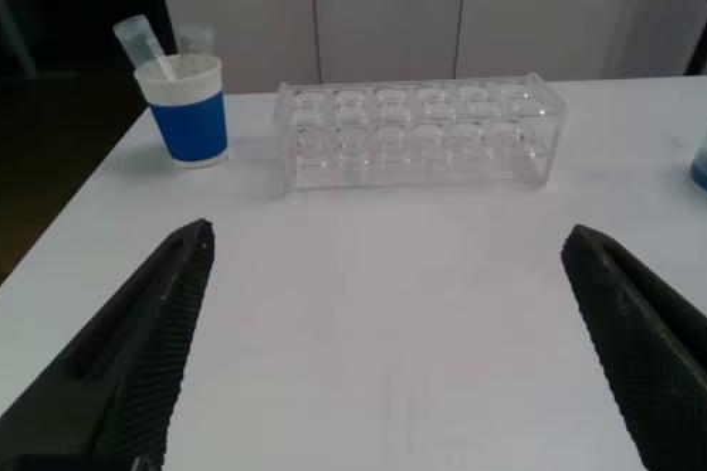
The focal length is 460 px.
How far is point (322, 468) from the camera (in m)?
0.230
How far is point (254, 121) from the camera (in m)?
0.538
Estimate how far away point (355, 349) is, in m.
0.283
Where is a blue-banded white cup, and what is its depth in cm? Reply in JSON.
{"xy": [185, 100], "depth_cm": 40.7}
